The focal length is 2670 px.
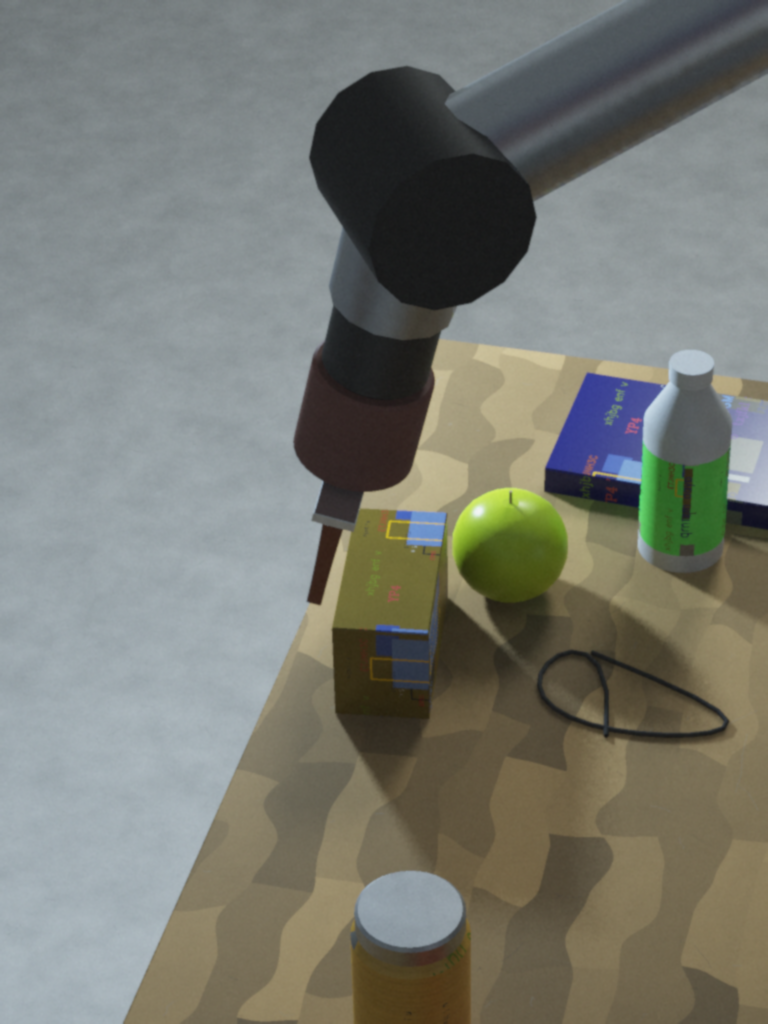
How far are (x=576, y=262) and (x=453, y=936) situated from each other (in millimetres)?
2610

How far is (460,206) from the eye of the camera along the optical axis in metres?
1.27

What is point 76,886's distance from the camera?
9.739 ft

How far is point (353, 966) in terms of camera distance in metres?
1.47

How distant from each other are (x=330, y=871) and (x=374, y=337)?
45.3 centimetres

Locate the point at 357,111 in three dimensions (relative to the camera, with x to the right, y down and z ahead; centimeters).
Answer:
(-1.3, -19.5, 129.8)

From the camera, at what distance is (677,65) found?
1.29 meters

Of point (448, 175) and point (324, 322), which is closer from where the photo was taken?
point (448, 175)

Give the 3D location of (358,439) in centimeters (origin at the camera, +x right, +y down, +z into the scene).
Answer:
(-1.3, -3.7, 137.5)

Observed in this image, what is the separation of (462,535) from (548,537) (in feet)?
0.20

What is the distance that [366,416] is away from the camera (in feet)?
4.48

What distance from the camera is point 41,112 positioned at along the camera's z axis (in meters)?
4.36

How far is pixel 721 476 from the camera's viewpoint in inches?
72.93

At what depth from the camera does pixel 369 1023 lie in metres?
1.48

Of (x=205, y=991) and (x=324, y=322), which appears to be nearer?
(x=205, y=991)

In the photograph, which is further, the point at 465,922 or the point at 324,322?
the point at 324,322

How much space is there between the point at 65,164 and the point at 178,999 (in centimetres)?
279.6

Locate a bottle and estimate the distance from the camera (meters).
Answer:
[685, 469], 1.836 meters
